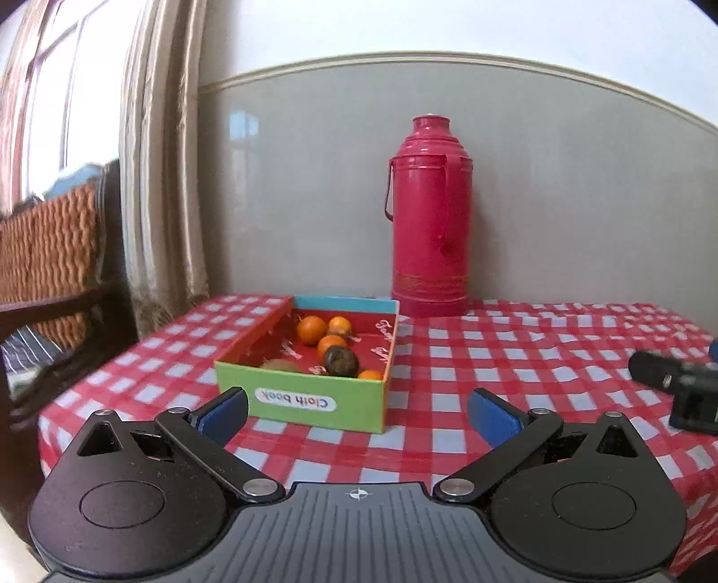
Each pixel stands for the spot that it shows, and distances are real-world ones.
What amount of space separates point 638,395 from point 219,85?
1.04m

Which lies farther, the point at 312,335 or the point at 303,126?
the point at 303,126

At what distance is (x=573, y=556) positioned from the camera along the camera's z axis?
0.04m

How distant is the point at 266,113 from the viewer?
0.67 metres

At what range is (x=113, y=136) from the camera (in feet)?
2.79

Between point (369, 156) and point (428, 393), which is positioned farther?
point (369, 156)

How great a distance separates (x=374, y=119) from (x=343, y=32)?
0.25 m

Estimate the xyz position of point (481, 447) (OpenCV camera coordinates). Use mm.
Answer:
(110, 123, 269)

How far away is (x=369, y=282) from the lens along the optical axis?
74.0cm

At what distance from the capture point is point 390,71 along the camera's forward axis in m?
0.59

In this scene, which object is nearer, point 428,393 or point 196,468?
point 196,468

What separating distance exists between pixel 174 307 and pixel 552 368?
2.504ft

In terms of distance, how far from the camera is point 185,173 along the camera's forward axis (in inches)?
25.73

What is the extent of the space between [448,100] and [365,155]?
220 mm

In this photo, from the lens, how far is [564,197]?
606 millimetres

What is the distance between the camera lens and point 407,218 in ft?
1.80

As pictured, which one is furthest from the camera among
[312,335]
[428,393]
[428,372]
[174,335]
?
[174,335]

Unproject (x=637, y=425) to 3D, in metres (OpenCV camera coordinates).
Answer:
(0.298, 0.123, 0.250)

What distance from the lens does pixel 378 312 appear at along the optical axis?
502mm

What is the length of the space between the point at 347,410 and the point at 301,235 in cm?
53.0

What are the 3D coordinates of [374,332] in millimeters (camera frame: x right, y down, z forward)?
(23, 34, 512)

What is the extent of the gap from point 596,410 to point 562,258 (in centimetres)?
46.0

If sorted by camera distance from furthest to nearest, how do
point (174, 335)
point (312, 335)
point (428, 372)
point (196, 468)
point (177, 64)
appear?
point (177, 64), point (174, 335), point (312, 335), point (428, 372), point (196, 468)
